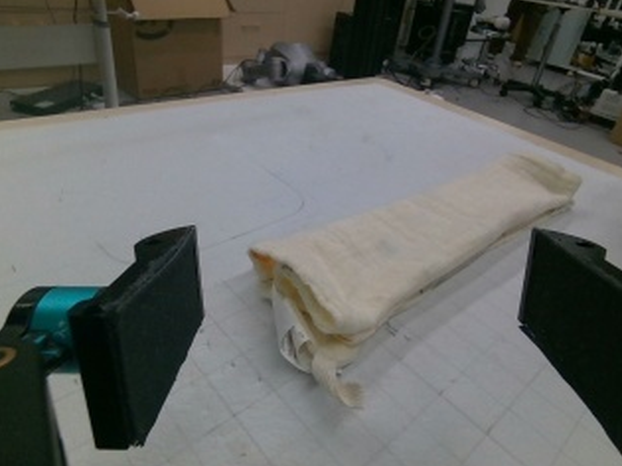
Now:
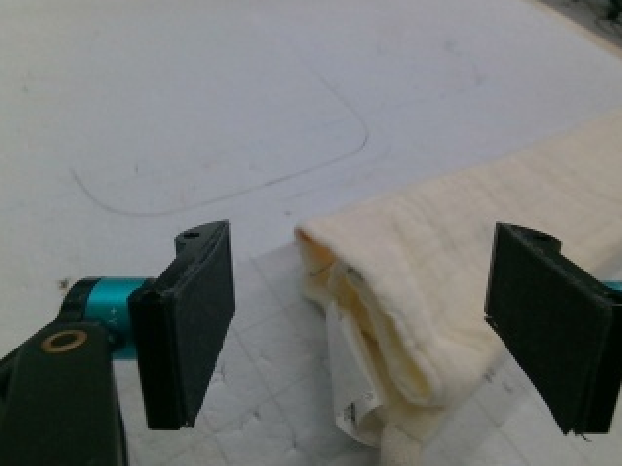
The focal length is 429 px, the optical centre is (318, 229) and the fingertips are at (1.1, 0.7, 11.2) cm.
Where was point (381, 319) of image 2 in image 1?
[304, 290]
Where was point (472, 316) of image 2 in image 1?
[373, 292]
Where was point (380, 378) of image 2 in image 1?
[309, 328]
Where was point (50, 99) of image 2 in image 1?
[77, 203]
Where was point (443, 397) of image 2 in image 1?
[344, 326]
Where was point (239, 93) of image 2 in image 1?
[208, 186]
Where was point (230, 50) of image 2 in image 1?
[199, 159]
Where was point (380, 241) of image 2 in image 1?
[306, 254]
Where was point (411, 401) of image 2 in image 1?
[326, 332]
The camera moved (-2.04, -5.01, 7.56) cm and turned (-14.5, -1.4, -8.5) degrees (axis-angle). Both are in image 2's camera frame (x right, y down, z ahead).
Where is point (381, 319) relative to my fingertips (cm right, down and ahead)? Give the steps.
In image 1: (304, 290)
Lens distortion: small
Corrected for the turn = (304, 290) rotated by (14.5, 1.4, 8.5) degrees = (314, 179)
Shift in y = 179 - 319 = -140 px
Pixels from centre = 179 - 229 = -50 px
Depth = (focal length × move down - pixels from centre × move ahead) / shift = (429 × (-5.01) - (-50) × 7.56) / (-140) = (-2149.29 - (-378)) / (-140) = -1771.29 / (-140) = 12.7 cm
Right of the camera = (x - centre x) × depth / focal length = (381 - 318) × 12.7 / 429 = 1.9 cm
Down from the camera = (y - centre y) × depth / focal length = (319 - 229) × 12.7 / 429 = 2.7 cm
Offset = (right, down, depth) - fingertips = (1.9, 2.7, 12.7) - (1.1, 0.7, 11.2) = (0.8, 2.0, 1.5) cm
Between the fingers? no
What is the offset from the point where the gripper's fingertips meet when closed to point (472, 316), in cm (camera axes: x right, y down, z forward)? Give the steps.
In image 1: (373, 292)
Lens distortion: small
Corrected for the turn = (373, 292) rotated by (14.5, 1.4, 8.5) degrees = (381, 191)
Shift in y = 191 - 316 = -125 px
Pixels from centre = 191 - 229 = -38 px
Depth = (focal length × move down - pixels from centre × move ahead) / shift = (429 × (-5.01) - (-38) × 7.56) / (-125) = (-2149.29 - (-287.28)) / (-125) = -1862.01 / (-125) = 14.9 cm
Right of the camera = (x - centre x) × depth / focal length = (472 - 318) × 14.9 / 429 = 5.3 cm
Down from the camera = (y - centre y) × depth / focal length = (316 - 229) × 14.9 / 429 = 3.0 cm
Offset = (right, down, depth) - fingertips = (5.3, 3.0, 14.9) - (1.1, 0.7, 11.2) = (4.2, 2.3, 3.7) cm
Between the fingers? no
